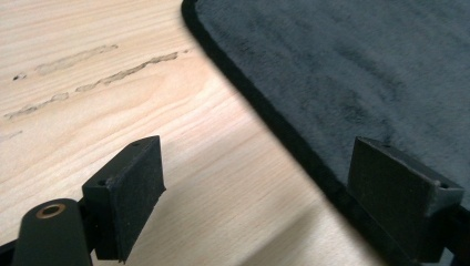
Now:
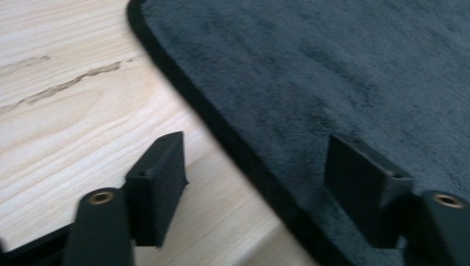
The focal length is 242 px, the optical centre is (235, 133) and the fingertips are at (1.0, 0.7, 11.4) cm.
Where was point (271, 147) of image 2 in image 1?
[312, 130]
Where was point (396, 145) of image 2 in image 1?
[422, 135]
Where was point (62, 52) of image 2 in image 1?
[127, 42]
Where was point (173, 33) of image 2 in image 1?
[222, 29]
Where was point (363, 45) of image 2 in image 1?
[391, 47]
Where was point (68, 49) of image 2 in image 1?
[132, 39]
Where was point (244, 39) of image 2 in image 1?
[284, 37]
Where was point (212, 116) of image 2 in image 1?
[260, 102]
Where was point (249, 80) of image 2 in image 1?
[291, 73]
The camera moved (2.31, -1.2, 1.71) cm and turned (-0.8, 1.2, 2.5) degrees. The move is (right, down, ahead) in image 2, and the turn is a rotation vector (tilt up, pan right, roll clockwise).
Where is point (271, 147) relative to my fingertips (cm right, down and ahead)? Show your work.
Same point in image 1: (312, 130)
Lens distortion: small
With the camera's turn undone = (312, 130) rotated by (0.8, -1.2, -2.5) degrees = (306, 123)
Disparity in x = 306 - 271 = 35 px
Pixels from centre = 306 - 235 = 71 px
Depth = (focal length * move right - pixels from centre * move ahead) / disparity = (242 * 2.31 - 71 * 1.71) / 35 = (559.02 - 121.41) / 35 = 437.61 / 35 = 12.5 cm
Right of the camera = (x - centre x) * depth / focal length = (271 - 235) * 12.5 / 242 = 1.9 cm
Down from the camera = (y - centre y) * depth / focal length = (147 - 133) * 12.5 / 242 = 0.7 cm
From the fingertips = (right, down, depth) - fingertips = (1.9, 0.7, 12.5) - (1.0, 0.7, 11.4) = (0.9, 0.0, 1.1) cm
Is that point where the fingertips would close? maybe
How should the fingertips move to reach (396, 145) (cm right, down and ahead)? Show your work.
Same point in image 1: (422, 135)
Lens distortion: small
With the camera's turn undone = (422, 135) rotated by (0.8, -1.2, -2.5) degrees = (414, 124)
Disparity in y = 124 - 145 = -21 px
Pixels from centre = 124 - 133 = -9 px
Depth = (focal length * move down - pixels from centre * move ahead) / disparity = (242 * (-1.2) - (-9) * 1.71) / (-21) = (-290.4 - (-15.39)) / (-21) = -275.01 / (-21) = 13.1 cm
Right of the camera = (x - centre x) * depth / focal length = (396 - 235) * 13.1 / 242 = 8.7 cm
Down from the camera = (y - centre y) * depth / focal length = (145 - 133) * 13.1 / 242 = 0.6 cm
From the fingertips = (right, down, depth) - fingertips = (8.7, 0.6, 13.1) - (1.0, 0.7, 11.4) = (7.7, -0.1, 1.7) cm
Is that point where the fingertips would close? no
